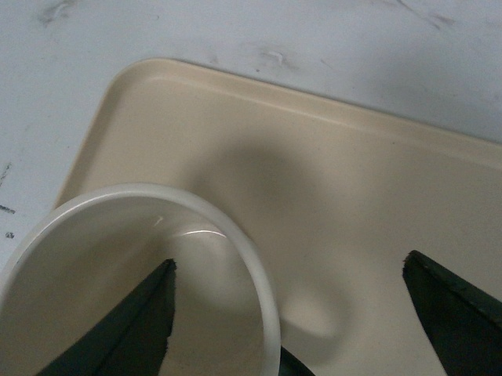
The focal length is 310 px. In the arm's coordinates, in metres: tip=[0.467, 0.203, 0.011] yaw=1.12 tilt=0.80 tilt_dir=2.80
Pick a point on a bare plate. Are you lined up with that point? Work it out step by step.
Bare plate: pixel (353, 157)
Spot straight below the gripper: (279, 268)
Offset right in the image: about 0.044 m
Offset up in the image: about 0.065 m
Image right, in the arm's axes = (cos(yaw), sin(yaw)) = (cos(1.12), sin(1.12)) = (0.436, 0.900)
Image up, in the arm's axes = (-sin(yaw), cos(yaw)) = (-0.900, 0.436)
Move = offset right * image right + offset up * image up = 0.044 * (0.436, 0.900) + 0.065 * (-0.900, 0.436) = (-0.039, 0.068) m
Target = tip + move = (0.467, 0.203) + (-0.039, 0.068) = (0.428, 0.271) m
Length of the move = sqrt((-0.039)^2 + 0.068^2) = 0.078 m
Lined up (within 0.02 m)? 0.078 >= 0.02, so no
